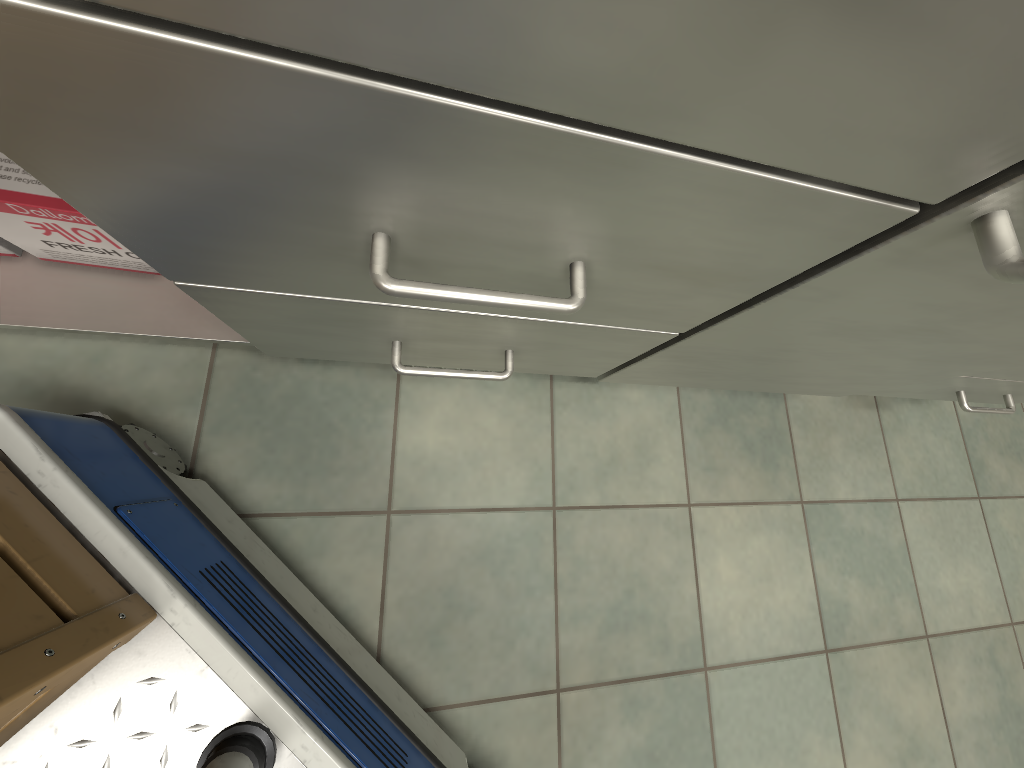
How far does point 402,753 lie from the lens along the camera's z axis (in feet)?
1.397

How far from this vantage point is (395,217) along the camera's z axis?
8.99 inches

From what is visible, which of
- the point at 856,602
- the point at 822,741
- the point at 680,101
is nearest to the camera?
the point at 680,101

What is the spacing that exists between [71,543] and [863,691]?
4.304 ft

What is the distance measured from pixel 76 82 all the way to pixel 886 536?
138.5cm

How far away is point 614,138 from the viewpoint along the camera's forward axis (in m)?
0.175

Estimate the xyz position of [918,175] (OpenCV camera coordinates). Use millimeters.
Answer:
(212, -109, 195)

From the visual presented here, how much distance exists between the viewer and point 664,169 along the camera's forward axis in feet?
0.628

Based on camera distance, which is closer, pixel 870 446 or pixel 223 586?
pixel 223 586

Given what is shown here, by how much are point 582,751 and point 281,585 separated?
570 mm

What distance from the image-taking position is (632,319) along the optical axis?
1.255 feet

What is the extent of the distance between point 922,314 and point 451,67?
47.4cm

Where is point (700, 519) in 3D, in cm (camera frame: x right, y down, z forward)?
(39.4, 28.3, 78.0)

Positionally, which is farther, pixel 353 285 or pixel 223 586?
pixel 223 586

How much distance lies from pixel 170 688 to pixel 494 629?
44.2 centimetres

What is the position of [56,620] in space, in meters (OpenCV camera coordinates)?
(-0.320, 0.166, 0.262)

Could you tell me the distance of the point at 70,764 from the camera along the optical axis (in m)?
0.298

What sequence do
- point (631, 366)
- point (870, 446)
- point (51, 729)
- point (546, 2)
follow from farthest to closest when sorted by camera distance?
point (870, 446), point (631, 366), point (51, 729), point (546, 2)

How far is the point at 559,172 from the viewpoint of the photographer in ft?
0.635

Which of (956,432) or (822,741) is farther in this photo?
(956,432)

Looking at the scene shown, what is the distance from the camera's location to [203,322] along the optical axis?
50.3 centimetres

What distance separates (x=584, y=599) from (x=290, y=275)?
27.29 inches

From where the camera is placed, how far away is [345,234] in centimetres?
24.5
